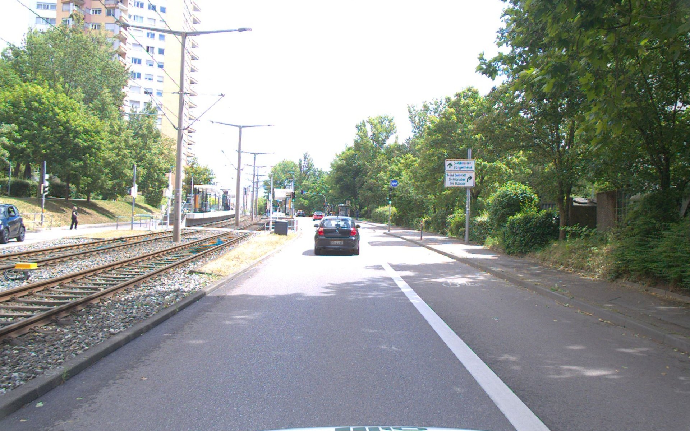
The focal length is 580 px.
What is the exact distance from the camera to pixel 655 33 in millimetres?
5860

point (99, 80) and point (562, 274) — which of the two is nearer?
point (562, 274)

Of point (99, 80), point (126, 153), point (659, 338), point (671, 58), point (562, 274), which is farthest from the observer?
point (99, 80)

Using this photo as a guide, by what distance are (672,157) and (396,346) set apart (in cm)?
894

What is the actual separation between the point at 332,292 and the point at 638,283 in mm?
6274

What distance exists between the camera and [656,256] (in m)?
11.2

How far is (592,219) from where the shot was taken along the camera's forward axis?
19379 mm

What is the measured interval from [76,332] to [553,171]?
13944 millimetres

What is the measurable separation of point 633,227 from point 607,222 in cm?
389

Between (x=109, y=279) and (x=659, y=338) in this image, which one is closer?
(x=659, y=338)

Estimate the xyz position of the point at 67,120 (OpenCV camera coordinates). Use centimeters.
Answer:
(-2175, -672, 4461)

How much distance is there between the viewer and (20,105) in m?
43.3

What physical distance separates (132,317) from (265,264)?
9.62 metres

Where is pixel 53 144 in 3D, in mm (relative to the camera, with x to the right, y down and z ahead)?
(-22370, -4829, 43660)

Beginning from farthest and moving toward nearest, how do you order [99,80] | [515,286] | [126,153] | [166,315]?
[99,80], [126,153], [515,286], [166,315]

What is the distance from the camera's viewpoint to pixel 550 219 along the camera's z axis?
19.5 m

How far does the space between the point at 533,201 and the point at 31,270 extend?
56.7ft

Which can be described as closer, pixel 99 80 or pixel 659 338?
pixel 659 338

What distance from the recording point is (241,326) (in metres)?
7.80

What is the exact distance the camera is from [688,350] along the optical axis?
6838 millimetres

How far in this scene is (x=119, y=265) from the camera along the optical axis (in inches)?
618

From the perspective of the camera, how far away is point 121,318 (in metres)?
7.89

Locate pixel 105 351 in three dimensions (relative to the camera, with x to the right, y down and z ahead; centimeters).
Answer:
(-256, 139, 605)
